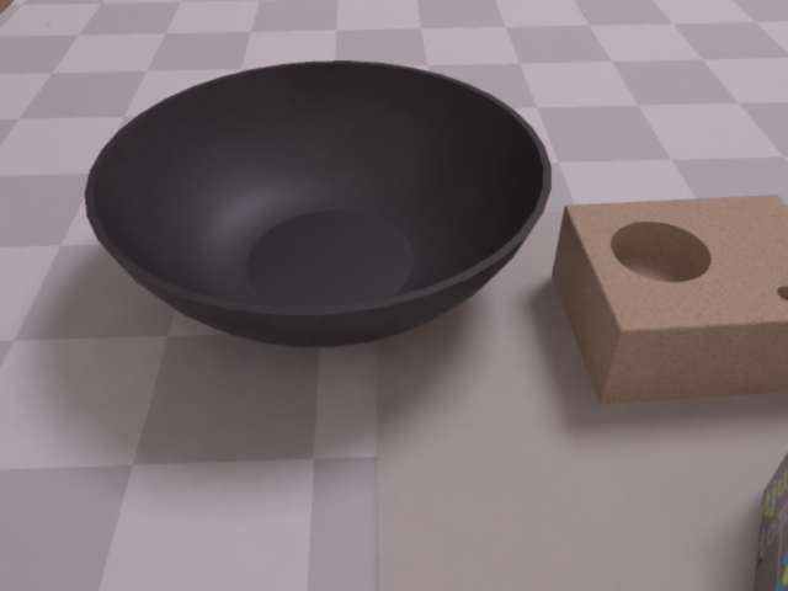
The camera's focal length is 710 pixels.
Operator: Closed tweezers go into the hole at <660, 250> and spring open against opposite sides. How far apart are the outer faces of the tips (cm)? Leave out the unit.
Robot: 3.5
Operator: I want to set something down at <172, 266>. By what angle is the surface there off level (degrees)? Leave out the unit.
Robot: 44
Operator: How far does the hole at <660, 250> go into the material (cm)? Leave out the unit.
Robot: 1.7
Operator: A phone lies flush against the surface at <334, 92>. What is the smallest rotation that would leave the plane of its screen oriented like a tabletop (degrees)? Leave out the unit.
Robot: 64
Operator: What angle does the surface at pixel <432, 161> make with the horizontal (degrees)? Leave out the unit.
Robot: 48
